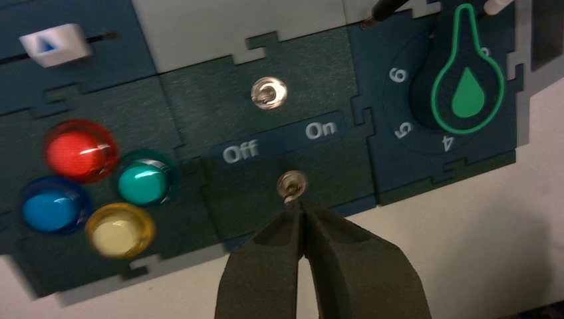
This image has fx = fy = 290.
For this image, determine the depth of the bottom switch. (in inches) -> ~6.5 in
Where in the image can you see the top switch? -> <269, 93>
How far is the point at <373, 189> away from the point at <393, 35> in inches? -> ~3.4 in
